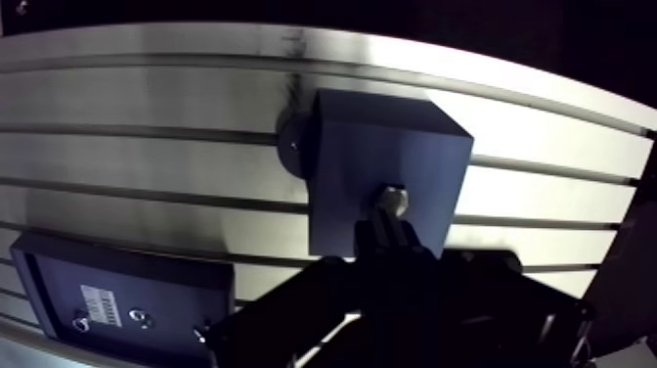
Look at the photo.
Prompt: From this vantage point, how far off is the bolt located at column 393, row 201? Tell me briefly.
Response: Roughly 178 millimeters from the viewpoint.

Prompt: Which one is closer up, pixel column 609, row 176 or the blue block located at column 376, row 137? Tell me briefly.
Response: Pretty sure it's the blue block located at column 376, row 137.

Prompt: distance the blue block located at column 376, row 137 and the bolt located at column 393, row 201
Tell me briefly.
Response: Straight line: 32 millimeters.

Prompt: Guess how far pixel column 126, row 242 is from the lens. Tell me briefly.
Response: 279 millimeters or so.

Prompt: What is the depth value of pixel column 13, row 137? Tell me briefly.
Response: The camera is 232 millimeters from pixel column 13, row 137.

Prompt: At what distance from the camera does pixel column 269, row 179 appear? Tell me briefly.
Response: I'd estimate 255 millimeters.

